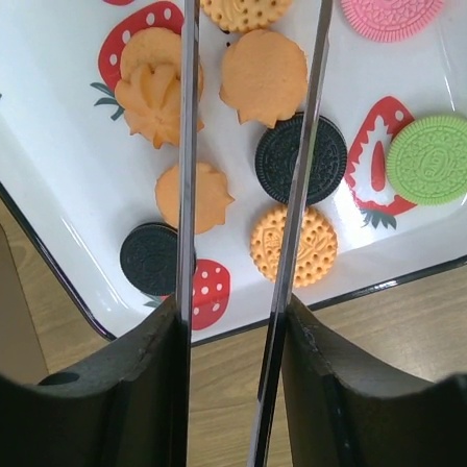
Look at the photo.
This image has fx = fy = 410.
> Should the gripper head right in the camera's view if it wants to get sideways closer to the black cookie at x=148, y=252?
No.
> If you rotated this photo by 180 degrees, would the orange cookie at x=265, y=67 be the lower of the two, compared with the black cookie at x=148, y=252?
Yes.
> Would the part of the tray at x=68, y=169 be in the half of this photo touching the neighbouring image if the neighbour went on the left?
Yes.
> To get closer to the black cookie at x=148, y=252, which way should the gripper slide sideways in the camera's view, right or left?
Left.
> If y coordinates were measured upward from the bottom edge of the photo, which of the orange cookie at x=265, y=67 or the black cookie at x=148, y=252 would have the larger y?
The orange cookie.
